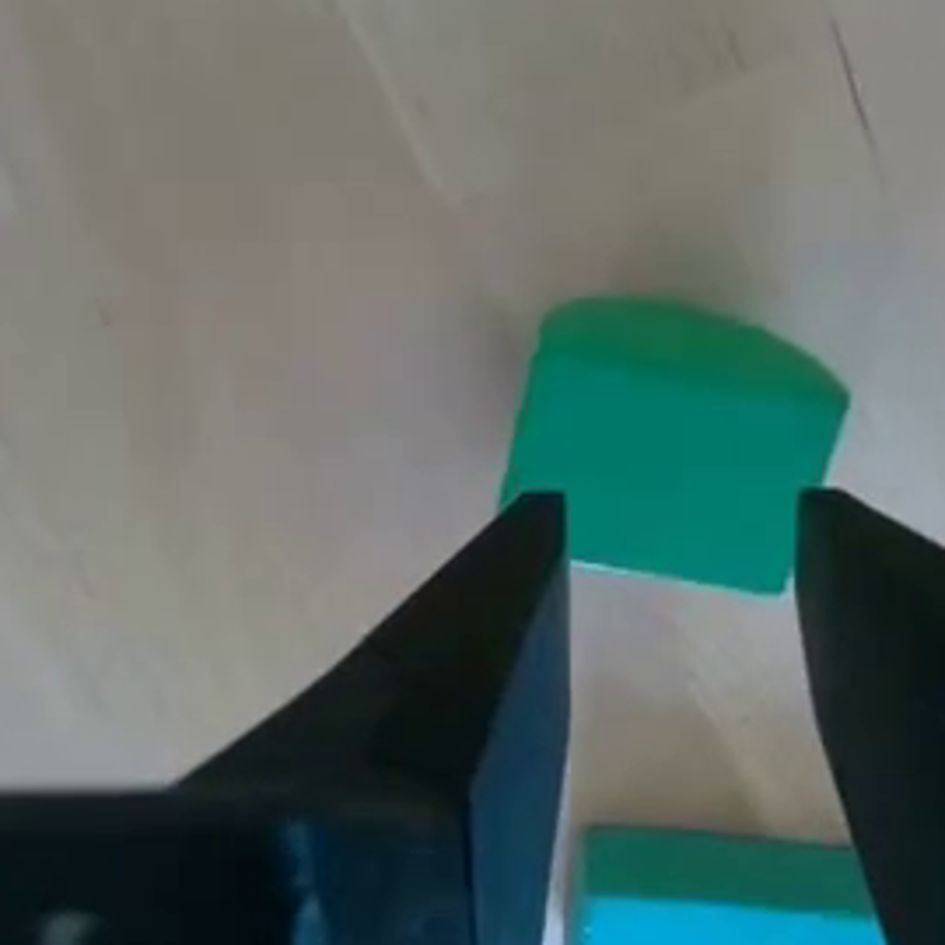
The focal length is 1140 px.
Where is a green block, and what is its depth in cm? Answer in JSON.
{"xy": [684, 407], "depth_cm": 13.7}
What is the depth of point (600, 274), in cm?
15.1
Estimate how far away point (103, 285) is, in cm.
15.0
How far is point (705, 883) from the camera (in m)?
0.18
